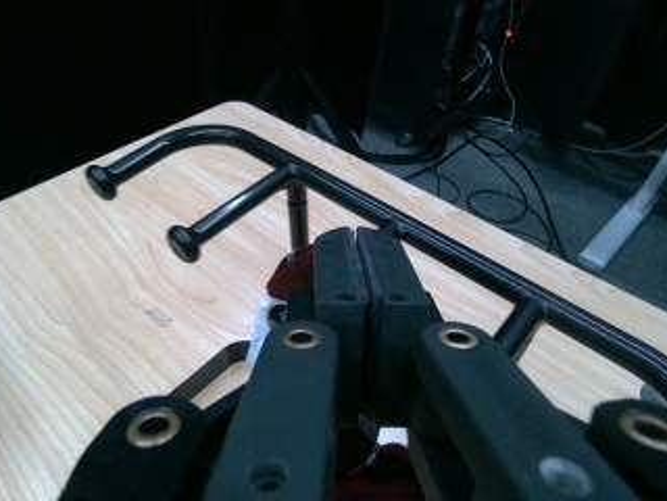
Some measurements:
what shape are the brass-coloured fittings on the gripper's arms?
round, like rings
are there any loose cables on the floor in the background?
yes, there are some dark cables lying on the floor.
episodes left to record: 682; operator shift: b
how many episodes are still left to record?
there are 682 episodes left to record.
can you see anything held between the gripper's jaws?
no, the jaws look closed with nothing visible between them.
Which of the surface at (405, 97) and the pegged rail at pixel (457, 259) is at the front, depth-wise? Answer in a sentence.
From the camera's viewpoint, the closer of the surface at (405, 97) and the pegged rail at pixel (457, 259) is the pegged rail at pixel (457, 259).
